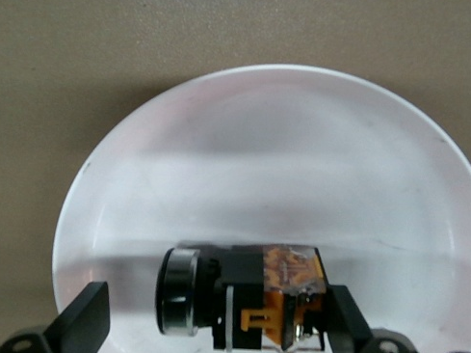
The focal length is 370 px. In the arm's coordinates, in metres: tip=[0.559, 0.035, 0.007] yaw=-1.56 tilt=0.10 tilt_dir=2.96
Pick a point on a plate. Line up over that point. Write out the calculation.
Plate: pixel (268, 153)
Where the gripper would land: (221, 293)
Error right in the image ≈ 0.021 m
Error up in the image ≈ 0.061 m
Image right, in the arm's axes = (cos(yaw), sin(yaw)) = (cos(-1.56), sin(-1.56)) = (0.011, -1.000)
Image up, in the arm's axes = (-sin(yaw), cos(yaw)) = (1.000, 0.011)
Move = error right × image right + error up × image up = 0.021 × (0.011, -1.000) + 0.061 × (1.000, 0.011) = (0.061, -0.020) m
Goal = tip + move = (0.559, 0.035) + (0.061, -0.020) = (0.620, 0.015) m
Length of the move = √(0.061² + (-0.020)²) = 0.064 m
Lined up before the move (within 0.02 m)? 0.064 ≥ 0.02, so no
